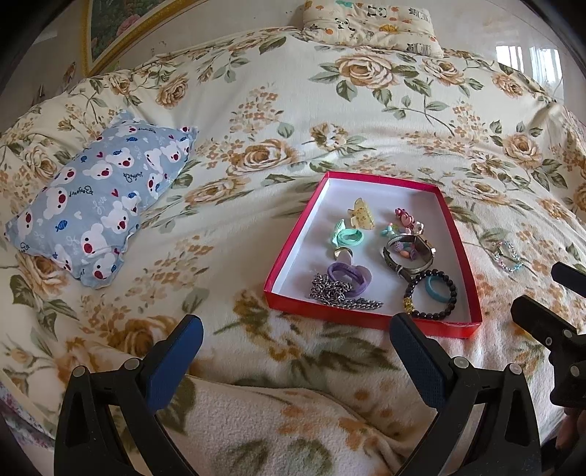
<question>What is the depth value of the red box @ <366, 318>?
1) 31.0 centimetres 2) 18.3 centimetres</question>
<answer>2) 18.3 centimetres</answer>
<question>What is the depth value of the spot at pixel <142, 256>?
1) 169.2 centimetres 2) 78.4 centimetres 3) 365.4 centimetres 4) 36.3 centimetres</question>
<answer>4) 36.3 centimetres</answer>
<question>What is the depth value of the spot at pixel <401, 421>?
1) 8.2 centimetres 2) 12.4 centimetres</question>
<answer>2) 12.4 centimetres</answer>
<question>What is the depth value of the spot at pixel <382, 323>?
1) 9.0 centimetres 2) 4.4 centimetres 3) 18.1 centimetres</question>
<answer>3) 18.1 centimetres</answer>
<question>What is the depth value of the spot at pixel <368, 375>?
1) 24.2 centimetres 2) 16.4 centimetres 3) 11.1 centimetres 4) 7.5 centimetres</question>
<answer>2) 16.4 centimetres</answer>
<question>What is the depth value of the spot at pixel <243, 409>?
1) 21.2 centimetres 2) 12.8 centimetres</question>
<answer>2) 12.8 centimetres</answer>
